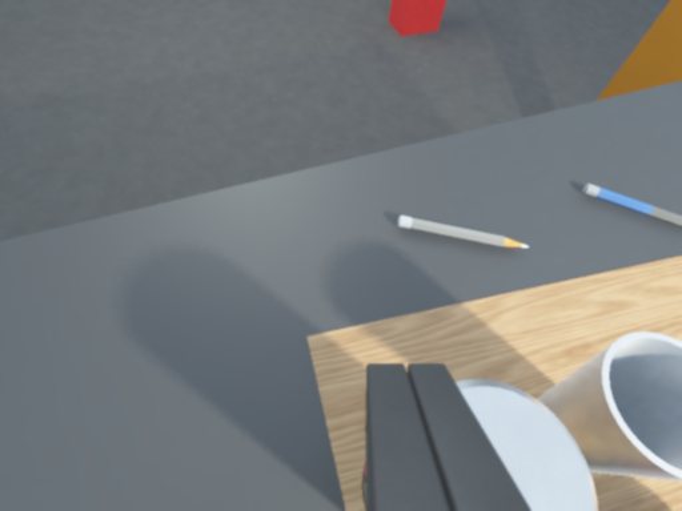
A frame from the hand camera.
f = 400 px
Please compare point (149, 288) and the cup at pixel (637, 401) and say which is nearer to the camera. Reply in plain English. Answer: Comparing how far point (149, 288) and the cup at pixel (637, 401) are from the camera, the nearer is the cup at pixel (637, 401).
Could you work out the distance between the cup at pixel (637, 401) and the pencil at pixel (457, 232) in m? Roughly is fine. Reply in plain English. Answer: The cup at pixel (637, 401) and the pencil at pixel (457, 232) are 0.16 m apart.
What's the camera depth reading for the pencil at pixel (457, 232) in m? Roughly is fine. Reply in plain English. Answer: The pencil at pixel (457, 232) appears at a camera distance of 0.33 m.
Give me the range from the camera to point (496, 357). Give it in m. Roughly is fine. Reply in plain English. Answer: Measured from the camera, point (496, 357) is 0.28 m away.
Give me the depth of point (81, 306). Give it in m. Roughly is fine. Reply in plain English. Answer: Point (81, 306) lies at roughly 0.28 m from the camera.
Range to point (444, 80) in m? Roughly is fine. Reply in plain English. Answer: The depth at point (444, 80) is 1.87 m.
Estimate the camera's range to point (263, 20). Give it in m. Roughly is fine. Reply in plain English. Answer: Point (263, 20) appears at a camera distance of 1.99 m.
